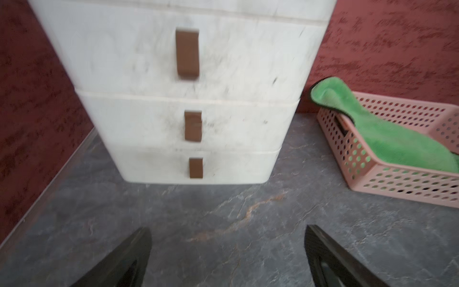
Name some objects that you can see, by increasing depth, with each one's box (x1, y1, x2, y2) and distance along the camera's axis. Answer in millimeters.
1. white drawer cabinet: [29, 0, 336, 184]; 179 mm
2. green towel: [311, 77, 459, 173]; 345 mm

